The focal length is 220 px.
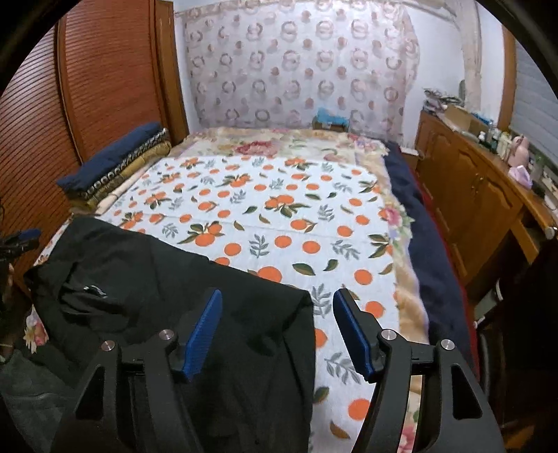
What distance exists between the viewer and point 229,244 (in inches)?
11.10

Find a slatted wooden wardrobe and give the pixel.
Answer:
[97, 76]

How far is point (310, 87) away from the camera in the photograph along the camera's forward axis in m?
1.722

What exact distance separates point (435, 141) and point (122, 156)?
2.031 m

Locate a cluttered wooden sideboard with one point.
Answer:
[481, 181]

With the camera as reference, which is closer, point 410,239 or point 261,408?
point 261,408

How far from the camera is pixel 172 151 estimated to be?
1.155m

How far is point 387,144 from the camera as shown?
4.171ft

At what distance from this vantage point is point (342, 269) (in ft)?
0.808

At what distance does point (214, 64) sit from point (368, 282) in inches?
97.16

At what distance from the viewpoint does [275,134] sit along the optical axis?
1336 mm

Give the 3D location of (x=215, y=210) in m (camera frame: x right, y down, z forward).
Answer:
(-0.098, -0.046, 0.334)

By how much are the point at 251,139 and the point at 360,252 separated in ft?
4.086

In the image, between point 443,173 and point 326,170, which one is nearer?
point 326,170

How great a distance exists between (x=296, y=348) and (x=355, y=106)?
220.9 cm

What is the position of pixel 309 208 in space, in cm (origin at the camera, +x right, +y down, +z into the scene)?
(4.7, -4.7, 32.6)

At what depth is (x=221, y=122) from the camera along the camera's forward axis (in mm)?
2145

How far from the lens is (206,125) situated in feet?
7.206

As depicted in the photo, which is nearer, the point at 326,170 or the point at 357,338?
the point at 357,338
